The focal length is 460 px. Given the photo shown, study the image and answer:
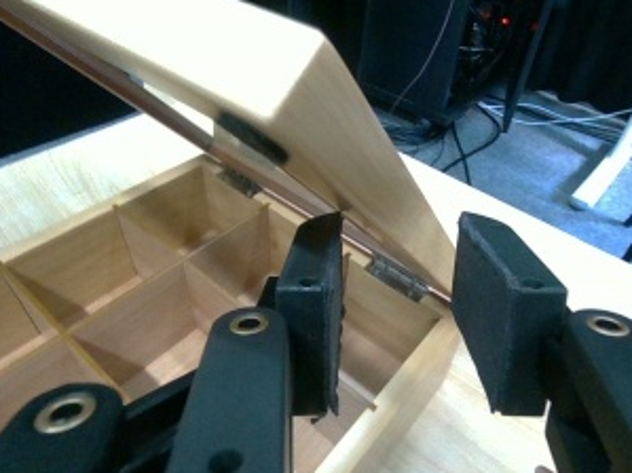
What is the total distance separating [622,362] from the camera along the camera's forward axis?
5.8 centimetres

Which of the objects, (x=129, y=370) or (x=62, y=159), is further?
(x=62, y=159)

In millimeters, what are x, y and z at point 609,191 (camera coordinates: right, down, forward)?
(976, -151, 1441)

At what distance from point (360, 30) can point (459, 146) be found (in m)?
0.53

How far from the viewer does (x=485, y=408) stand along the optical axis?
0.28 metres

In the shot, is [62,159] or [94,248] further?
[62,159]

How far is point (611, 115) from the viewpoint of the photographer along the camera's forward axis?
159.9cm

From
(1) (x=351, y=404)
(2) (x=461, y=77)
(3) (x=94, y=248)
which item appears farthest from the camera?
(2) (x=461, y=77)

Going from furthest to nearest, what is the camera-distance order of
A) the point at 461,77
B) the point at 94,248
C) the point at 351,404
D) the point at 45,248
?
the point at 461,77
the point at 94,248
the point at 45,248
the point at 351,404

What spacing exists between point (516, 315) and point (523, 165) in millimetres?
1651

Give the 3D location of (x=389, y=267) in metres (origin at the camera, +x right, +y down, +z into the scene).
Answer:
(0.044, 0.018, 0.270)

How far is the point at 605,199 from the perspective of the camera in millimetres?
1409

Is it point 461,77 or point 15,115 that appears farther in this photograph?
point 461,77

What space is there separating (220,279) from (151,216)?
0.235ft

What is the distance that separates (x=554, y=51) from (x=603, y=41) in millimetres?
181

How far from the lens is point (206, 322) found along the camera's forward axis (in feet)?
0.98

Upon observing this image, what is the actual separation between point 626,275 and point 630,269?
0.42 inches

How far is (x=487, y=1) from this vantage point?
1.57m

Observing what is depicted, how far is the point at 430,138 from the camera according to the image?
1643 millimetres

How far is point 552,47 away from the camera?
1.77 m

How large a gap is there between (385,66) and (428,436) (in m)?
1.39

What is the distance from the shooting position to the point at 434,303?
0.25 metres

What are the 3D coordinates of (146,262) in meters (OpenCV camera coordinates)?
(-0.112, 0.018, 0.318)
